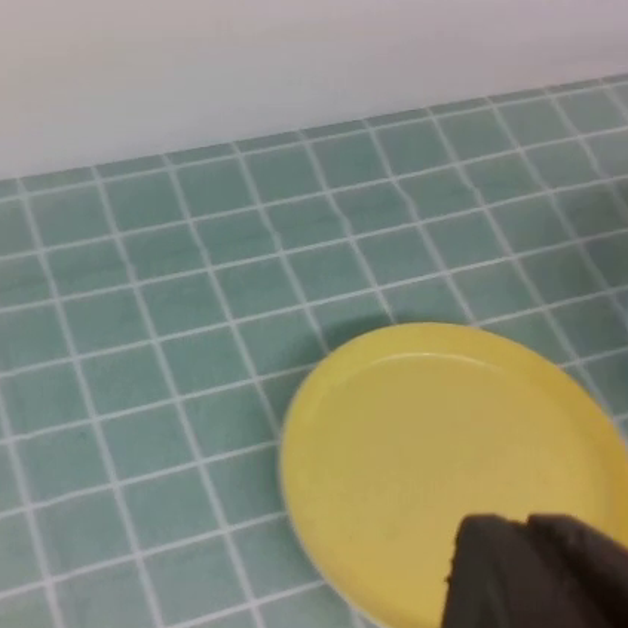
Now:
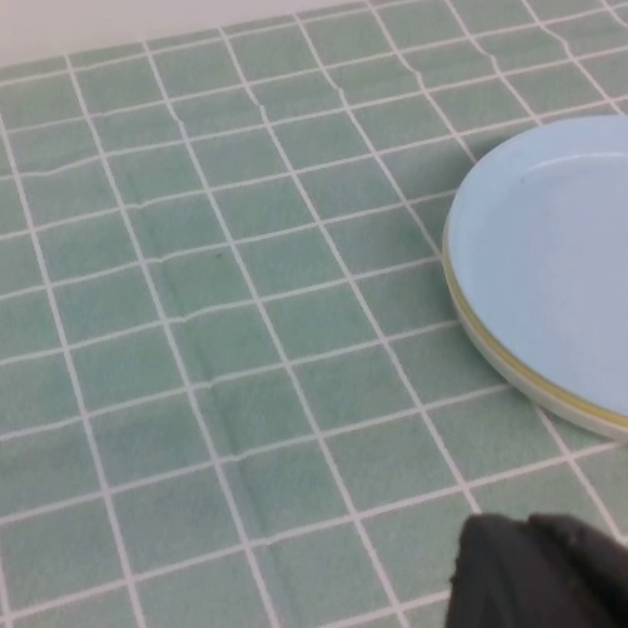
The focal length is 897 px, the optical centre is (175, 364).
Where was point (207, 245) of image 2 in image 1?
[71, 422]
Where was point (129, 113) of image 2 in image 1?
[4, 265]
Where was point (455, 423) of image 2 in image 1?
[281, 619]
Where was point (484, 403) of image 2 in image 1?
[306, 598]
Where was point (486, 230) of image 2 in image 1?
[321, 420]
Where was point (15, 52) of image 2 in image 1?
out of view
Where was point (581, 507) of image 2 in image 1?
out of view
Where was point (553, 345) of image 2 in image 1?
[367, 542]
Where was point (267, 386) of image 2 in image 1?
[120, 579]
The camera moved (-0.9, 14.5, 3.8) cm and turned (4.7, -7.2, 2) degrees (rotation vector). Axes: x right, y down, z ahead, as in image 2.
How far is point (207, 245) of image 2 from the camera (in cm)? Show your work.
Same point in image 1: (71, 422)
Lens distortion: small
Corrected for the turn = (71, 422) rotated by (-4.7, 7.2, -2) degrees = (187, 498)
Disparity in y = 498 − 245 = 253 px
Pixels from centre = 498 − 364 = 134 px
Depth = (focal length × move down − pixels from centre × move ahead) ÷ disparity = (897 × 14.5 − 134 × 3.8) ÷ 253 = (13006.5 − 509.2) ÷ 253 = 12497.3 ÷ 253 = 49.4 cm
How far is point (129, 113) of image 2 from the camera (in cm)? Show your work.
Same point in image 1: (4, 265)
Lens distortion: small
Corrected for the turn = (4, 265) rotated by (-4.7, 7.2, -2) degrees = (117, 344)
Disparity in y = 344 − 113 = 231 px
Pixels from centre = 344 − 364 = -20 px
Depth = (focal length × move down − pixels from centre × move ahead) ÷ disparity = (897 × 14.5 − (-20) × 3.8) ÷ 231 = (13006.5 − (-76)) ÷ 231 = 13082.5 ÷ 231 = 56.6 cm
